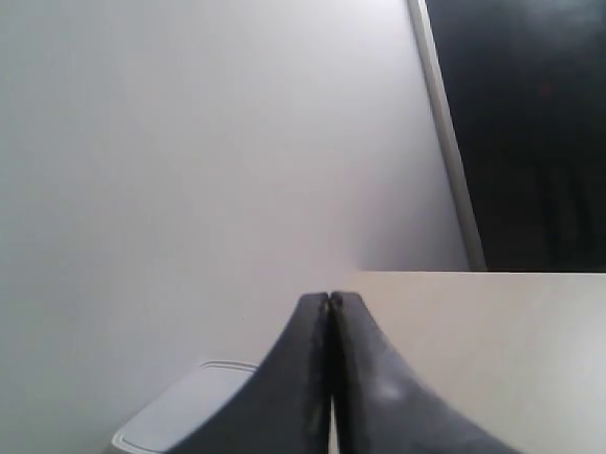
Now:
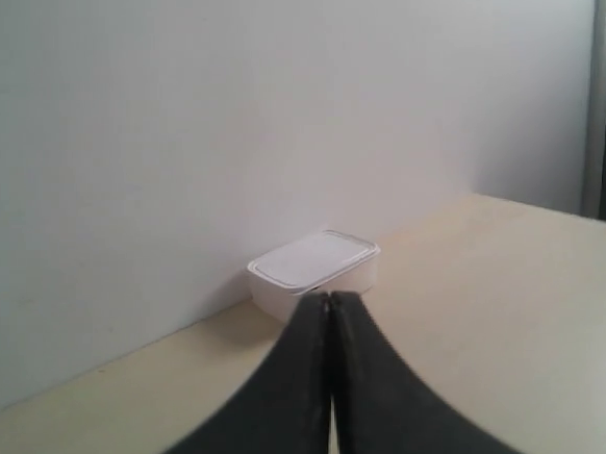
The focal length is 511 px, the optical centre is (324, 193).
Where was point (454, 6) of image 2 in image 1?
[295, 106]
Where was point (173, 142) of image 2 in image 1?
out of view
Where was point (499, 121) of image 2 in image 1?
[368, 202]
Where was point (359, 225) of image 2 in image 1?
[245, 347]
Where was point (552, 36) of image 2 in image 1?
[396, 116]
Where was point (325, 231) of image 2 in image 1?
[204, 368]
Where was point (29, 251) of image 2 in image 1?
out of view
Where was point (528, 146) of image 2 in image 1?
[402, 219]
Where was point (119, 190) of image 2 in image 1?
out of view
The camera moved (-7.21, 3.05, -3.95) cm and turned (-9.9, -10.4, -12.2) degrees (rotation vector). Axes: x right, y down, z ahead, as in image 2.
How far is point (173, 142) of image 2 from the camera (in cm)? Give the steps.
In image 1: out of view, so can't triangulate
Estimated depth: about 65.6 cm
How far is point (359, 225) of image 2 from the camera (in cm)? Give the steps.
In image 1: (245, 347)
Lens distortion: small
With the camera's turn undone = (245, 347) rotated by (9.9, 10.4, 12.2) degrees = (319, 244)
Disparity in x = 319 - 359 = -40 px
Pixels from centre = 319 - 324 = -5 px
Depth = (focal length * move right - pixels from centre * move ahead) / disparity = (511 * (-7.21) - (-5) * (-3.95)) / (-40) = (-3684.31 - 19.75) / (-40) = -3704.06 / (-40) = 92.6 cm
